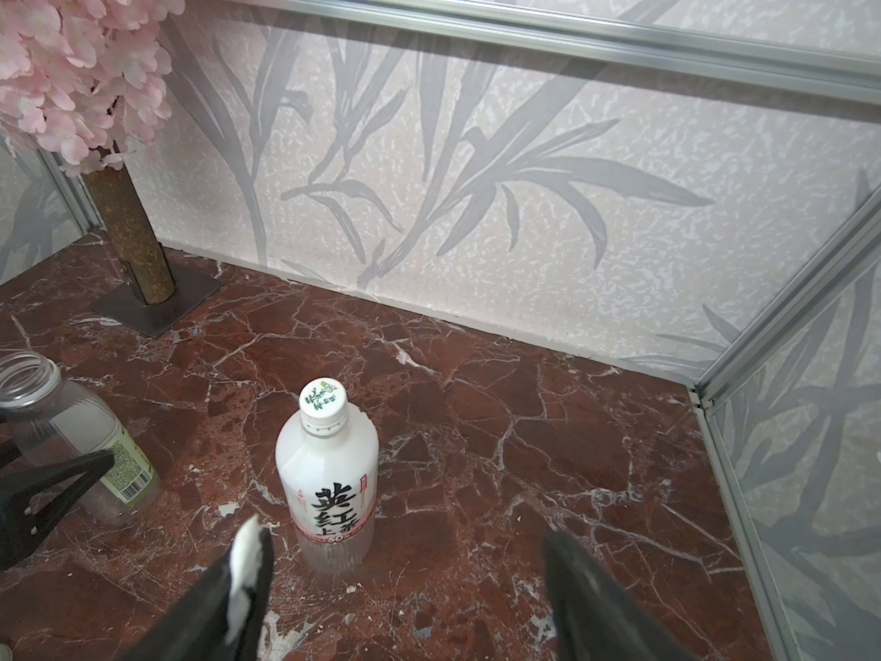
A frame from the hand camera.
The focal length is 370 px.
Prompt: Suppose the plain white bottle cap at (322, 400) is pushed on its left side, camera view. Does it slide toward the marble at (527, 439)?
Response: yes

Prompt: Is it correct to say that the marble sits farther from the camera than the plain white bottle cap at (322, 400)?
Response: yes

Prompt: Measuring how far the plain white bottle cap at (322, 400) is from the marble, with the tape's end hooked on the plain white bottle cap at (322, 400), which way does the tape run across the photo: left or right?
Response: right

